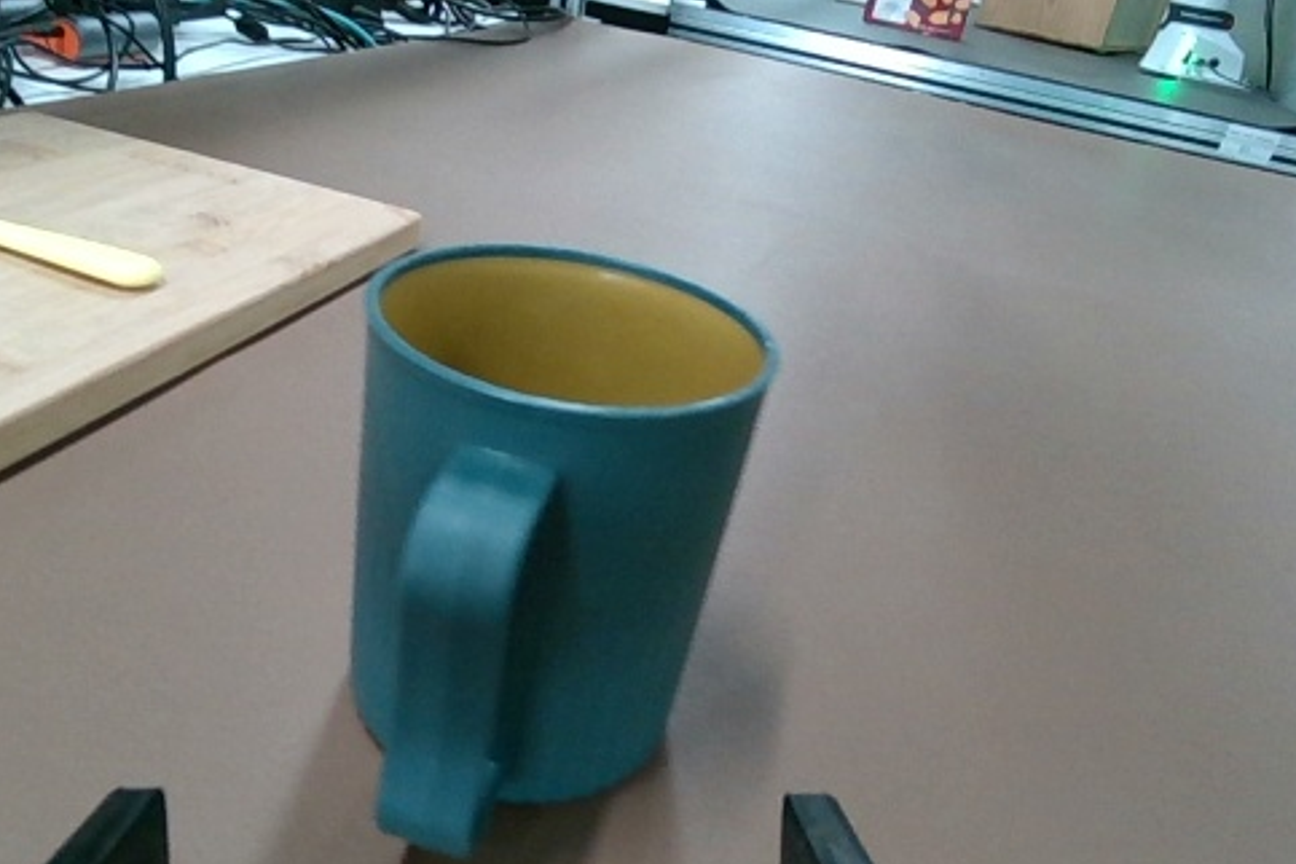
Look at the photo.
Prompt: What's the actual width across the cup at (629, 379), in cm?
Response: 7.0 centimetres

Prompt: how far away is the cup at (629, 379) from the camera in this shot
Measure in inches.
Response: 9.6 inches

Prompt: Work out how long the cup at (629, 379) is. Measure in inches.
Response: 4.7 inches

